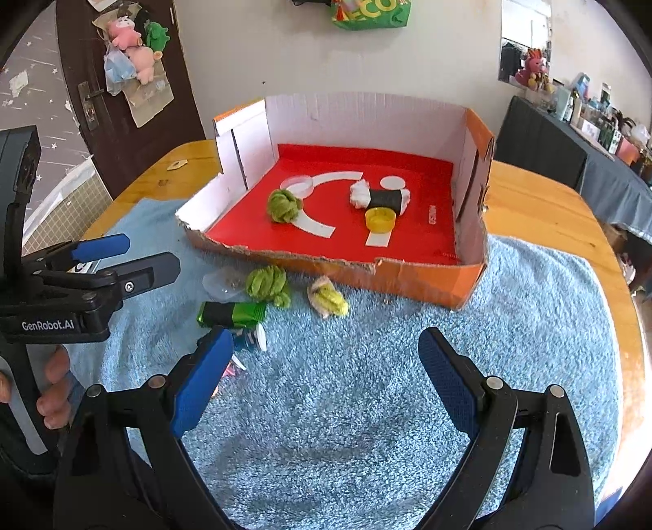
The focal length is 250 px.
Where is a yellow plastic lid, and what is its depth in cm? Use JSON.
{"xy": [381, 219], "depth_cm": 24.5}
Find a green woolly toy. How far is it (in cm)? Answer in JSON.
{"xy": [284, 206], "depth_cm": 24.8}
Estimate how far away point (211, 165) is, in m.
0.422
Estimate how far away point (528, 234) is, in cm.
23.5
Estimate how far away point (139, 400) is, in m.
0.055
